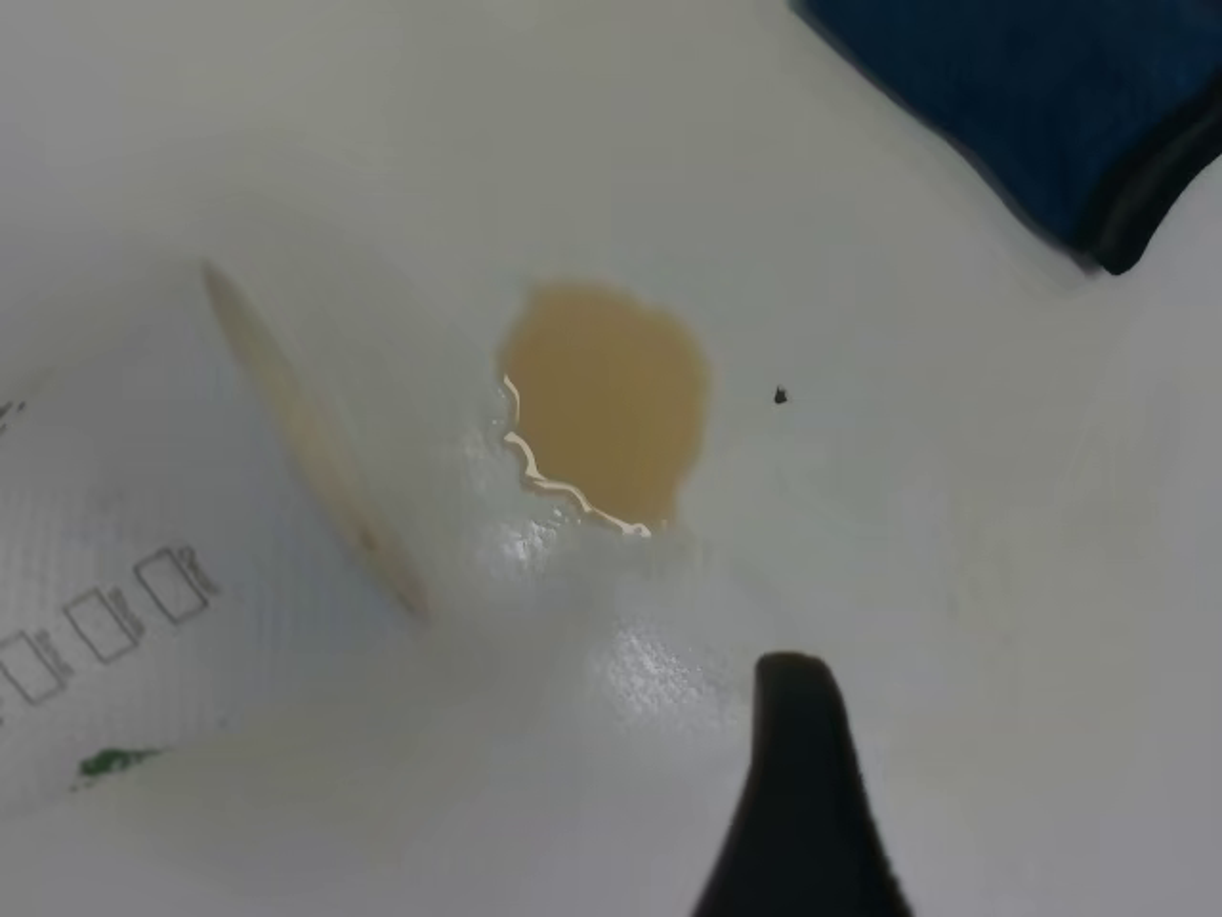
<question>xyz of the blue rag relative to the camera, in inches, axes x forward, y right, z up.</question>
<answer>[13.7, 5.3, 4.3]</answer>
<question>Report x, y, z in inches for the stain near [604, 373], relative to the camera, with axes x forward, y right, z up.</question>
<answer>[12.5, -0.2, 1.1]</answer>
